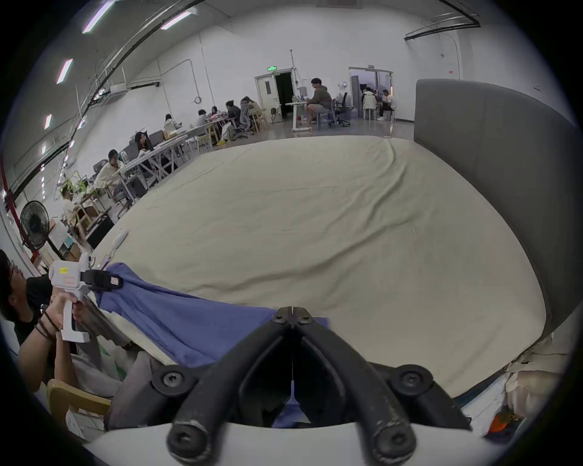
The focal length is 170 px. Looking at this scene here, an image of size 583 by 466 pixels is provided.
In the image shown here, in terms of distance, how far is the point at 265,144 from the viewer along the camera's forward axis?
118.0 cm

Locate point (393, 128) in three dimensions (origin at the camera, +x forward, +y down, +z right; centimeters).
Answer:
(392.1, -311.6, 301.3)

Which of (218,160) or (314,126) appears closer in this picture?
(218,160)

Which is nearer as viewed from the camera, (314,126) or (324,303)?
(324,303)

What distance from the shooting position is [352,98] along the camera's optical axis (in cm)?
477.0

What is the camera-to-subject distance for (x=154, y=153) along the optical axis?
3.112 feet

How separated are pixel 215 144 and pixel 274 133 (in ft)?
5.960

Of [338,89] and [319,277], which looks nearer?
[319,277]

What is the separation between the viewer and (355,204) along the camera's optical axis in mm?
470

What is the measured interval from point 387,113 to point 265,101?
15.034 feet

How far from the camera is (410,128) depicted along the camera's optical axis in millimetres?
4101

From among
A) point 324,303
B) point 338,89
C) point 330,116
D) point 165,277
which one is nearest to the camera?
point 324,303

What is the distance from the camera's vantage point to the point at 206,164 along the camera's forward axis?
1063 mm

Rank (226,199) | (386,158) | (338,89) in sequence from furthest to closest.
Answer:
1. (338,89)
2. (386,158)
3. (226,199)

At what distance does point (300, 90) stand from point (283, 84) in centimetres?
74.7

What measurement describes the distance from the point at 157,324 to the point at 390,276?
1.537 feet

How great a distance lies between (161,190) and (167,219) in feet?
1.527

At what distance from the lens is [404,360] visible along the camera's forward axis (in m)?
0.179

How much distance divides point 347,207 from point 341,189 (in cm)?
11.0

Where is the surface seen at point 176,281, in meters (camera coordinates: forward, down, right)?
(0.355, 0.120, -0.283)

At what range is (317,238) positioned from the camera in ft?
1.297

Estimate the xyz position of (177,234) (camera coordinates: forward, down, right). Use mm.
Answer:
(499, 3, -381)

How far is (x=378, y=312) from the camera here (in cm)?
24.9
